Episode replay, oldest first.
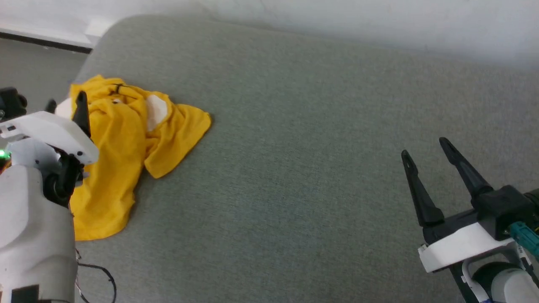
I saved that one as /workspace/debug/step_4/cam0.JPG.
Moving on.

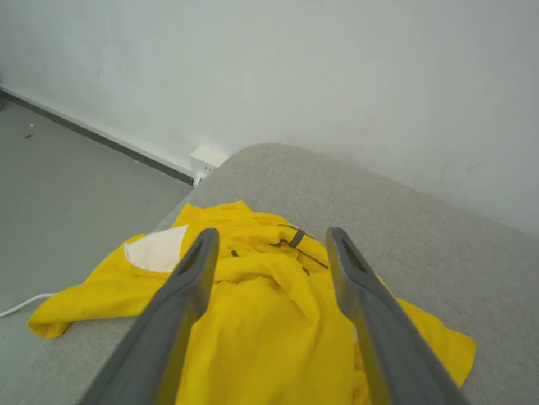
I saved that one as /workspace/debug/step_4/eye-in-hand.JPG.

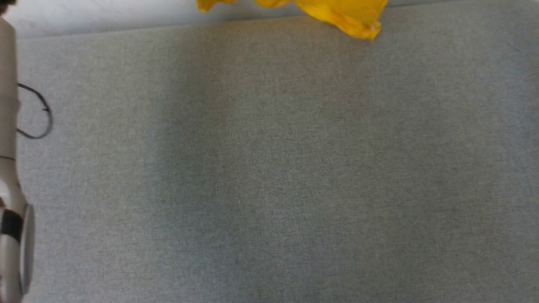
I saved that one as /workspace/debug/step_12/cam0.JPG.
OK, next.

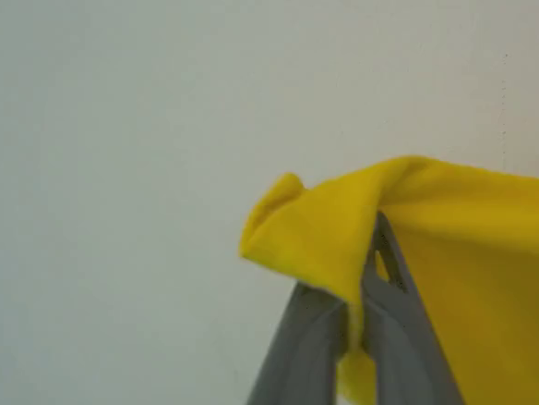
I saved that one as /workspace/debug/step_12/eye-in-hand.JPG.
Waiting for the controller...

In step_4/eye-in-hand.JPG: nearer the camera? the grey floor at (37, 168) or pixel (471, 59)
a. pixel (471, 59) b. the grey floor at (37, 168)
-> a.
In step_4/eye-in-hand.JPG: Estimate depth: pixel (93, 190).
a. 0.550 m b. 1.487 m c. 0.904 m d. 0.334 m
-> c.
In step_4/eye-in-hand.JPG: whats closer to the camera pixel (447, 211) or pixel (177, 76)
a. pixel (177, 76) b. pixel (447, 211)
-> b.
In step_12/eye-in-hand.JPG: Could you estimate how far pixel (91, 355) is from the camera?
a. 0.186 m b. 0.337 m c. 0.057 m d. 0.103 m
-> b.
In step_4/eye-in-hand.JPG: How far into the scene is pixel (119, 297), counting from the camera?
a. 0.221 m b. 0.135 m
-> a.
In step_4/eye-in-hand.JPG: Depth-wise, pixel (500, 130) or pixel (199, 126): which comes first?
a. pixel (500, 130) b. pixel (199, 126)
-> a.
